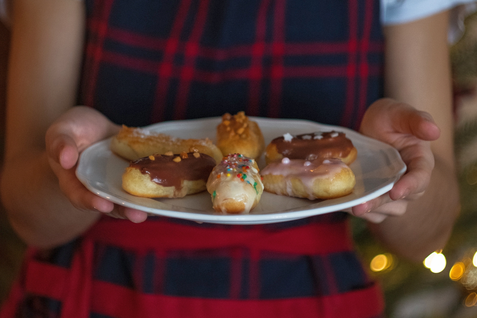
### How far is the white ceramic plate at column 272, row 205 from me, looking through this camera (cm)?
Approximately 42.7 centimeters.

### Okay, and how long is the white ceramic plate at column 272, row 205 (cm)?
Approximately 26.5 centimeters.

